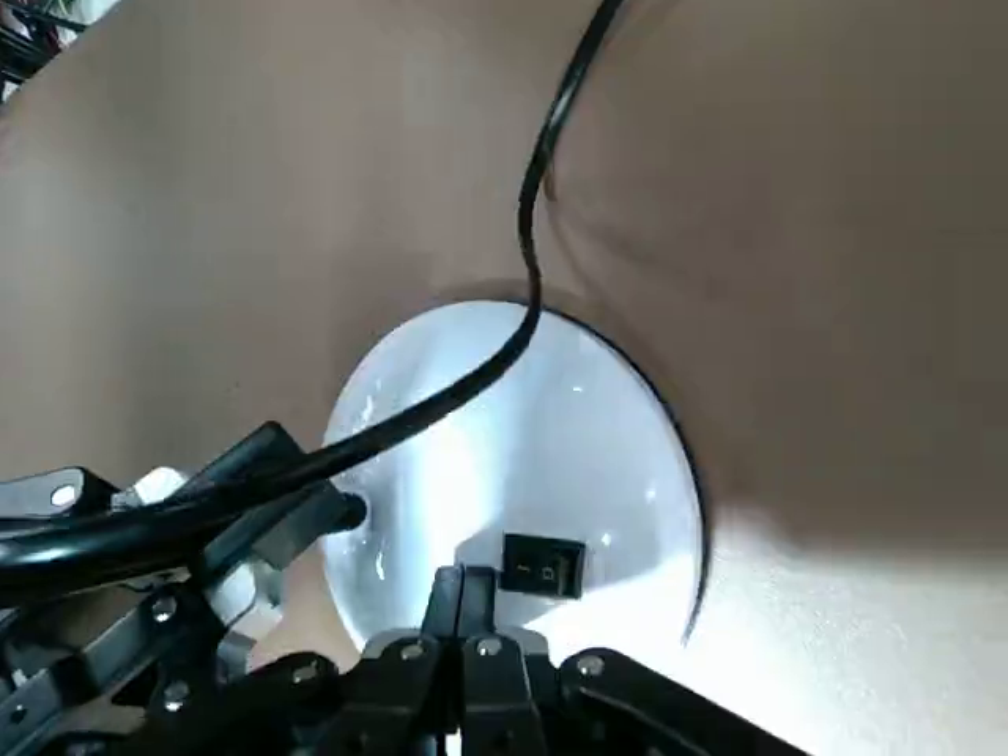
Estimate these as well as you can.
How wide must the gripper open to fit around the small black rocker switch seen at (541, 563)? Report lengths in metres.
0.025 metres
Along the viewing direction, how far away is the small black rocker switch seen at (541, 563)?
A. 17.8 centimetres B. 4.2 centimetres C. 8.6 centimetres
A. 17.8 centimetres
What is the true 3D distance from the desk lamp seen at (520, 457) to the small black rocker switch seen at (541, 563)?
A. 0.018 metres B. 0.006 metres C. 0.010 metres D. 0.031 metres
D. 0.031 metres
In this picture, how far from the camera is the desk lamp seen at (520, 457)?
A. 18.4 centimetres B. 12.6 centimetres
A. 18.4 centimetres
